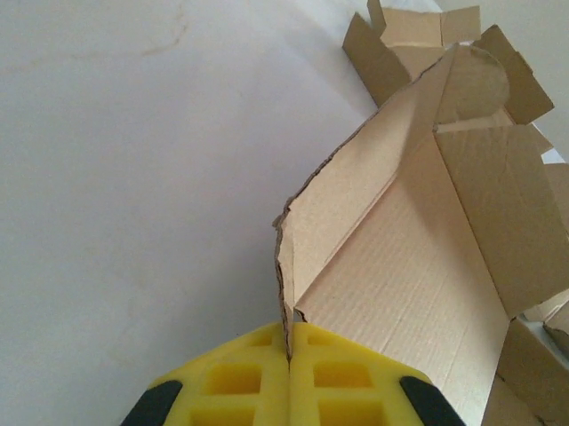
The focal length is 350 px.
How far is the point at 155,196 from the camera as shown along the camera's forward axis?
22.6cm

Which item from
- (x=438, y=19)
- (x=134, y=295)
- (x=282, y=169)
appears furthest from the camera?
(x=438, y=19)

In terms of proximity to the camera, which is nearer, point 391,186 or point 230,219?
point 391,186

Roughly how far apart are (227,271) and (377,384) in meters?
0.17

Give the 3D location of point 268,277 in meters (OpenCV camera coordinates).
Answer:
(-0.011, 0.044, 0.236)

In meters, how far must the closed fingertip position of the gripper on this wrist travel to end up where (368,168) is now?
0.07

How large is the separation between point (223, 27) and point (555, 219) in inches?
11.83

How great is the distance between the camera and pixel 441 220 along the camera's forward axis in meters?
0.19

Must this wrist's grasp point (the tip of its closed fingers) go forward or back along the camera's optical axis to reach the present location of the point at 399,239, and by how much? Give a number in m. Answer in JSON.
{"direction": "forward", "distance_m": 0.071}

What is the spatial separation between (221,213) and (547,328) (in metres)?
0.33

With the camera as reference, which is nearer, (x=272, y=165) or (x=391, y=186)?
(x=391, y=186)

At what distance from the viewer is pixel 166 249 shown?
215 mm

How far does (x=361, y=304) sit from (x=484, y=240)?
126 millimetres

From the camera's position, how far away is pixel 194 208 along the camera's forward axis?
0.23m

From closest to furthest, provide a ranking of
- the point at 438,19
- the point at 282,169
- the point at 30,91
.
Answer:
the point at 30,91 → the point at 282,169 → the point at 438,19

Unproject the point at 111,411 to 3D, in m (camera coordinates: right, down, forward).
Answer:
(-0.085, 0.098, 0.170)

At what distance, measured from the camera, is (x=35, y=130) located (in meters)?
0.21

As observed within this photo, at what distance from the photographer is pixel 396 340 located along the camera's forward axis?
151 millimetres

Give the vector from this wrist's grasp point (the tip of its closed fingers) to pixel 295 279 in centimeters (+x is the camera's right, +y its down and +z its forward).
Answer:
(0.2, -1.3, 2.0)

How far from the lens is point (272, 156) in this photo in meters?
0.28

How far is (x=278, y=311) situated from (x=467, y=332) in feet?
0.37

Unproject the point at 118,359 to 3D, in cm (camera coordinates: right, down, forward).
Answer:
(-8.7, 7.7, 18.0)

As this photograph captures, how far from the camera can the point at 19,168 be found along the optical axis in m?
0.20

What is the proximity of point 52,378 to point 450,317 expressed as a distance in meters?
0.20

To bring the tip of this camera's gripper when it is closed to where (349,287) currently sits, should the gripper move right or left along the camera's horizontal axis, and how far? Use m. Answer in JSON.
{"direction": "right", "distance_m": 0.024}

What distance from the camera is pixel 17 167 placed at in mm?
197

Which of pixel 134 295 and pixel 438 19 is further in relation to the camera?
pixel 438 19
